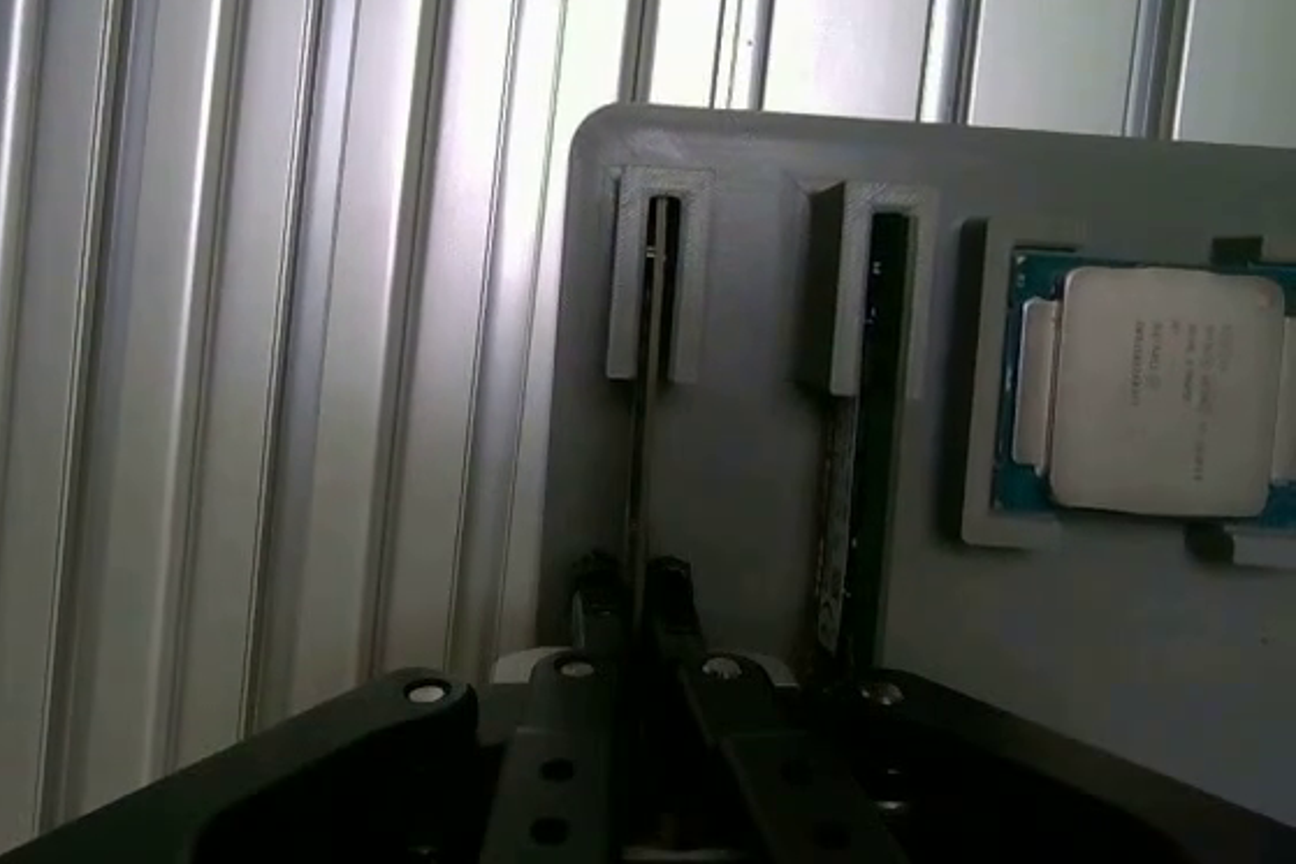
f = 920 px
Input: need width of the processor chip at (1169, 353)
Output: I'd estimate 3.9 cm.
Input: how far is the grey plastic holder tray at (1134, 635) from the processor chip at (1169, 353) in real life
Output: About 5.6 cm, straight-line.
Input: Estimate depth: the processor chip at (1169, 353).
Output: The processor chip at (1169, 353) sits about 15.5 cm away.
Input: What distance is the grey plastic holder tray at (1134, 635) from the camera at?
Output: Maybe 16.9 cm.
